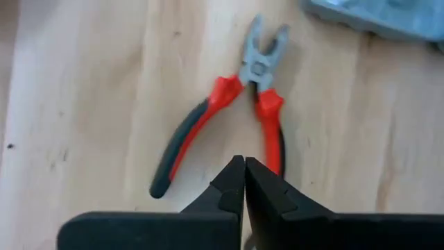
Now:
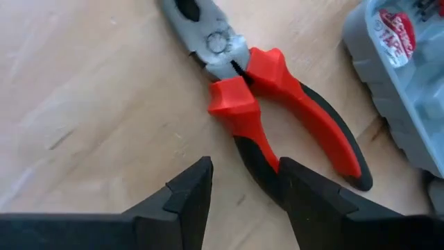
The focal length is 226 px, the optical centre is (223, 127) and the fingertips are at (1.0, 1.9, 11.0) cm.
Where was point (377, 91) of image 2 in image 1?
[347, 21]
